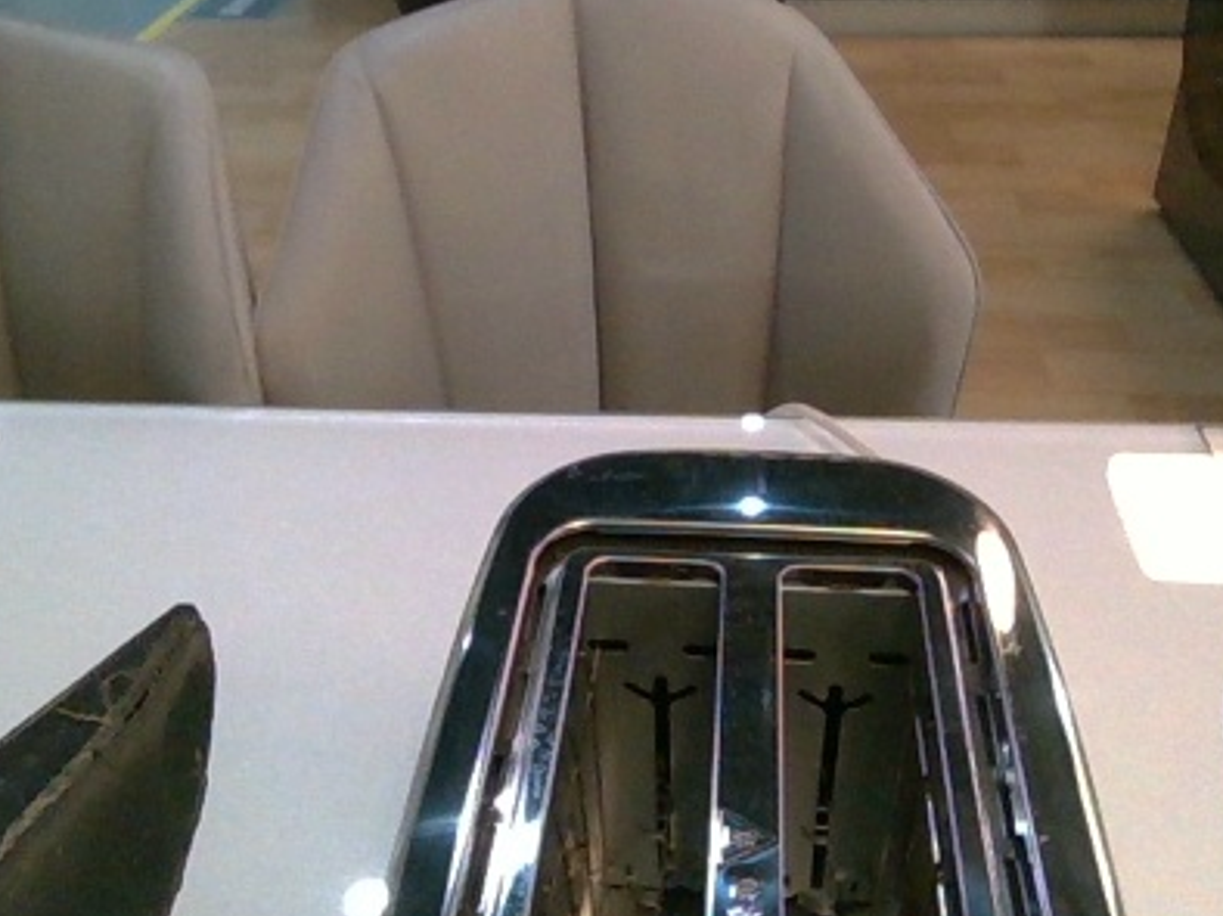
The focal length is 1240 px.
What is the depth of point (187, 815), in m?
0.094
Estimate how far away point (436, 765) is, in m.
0.294
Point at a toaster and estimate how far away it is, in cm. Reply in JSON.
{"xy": [758, 815], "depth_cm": 27.5}
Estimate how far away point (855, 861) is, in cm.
40.2
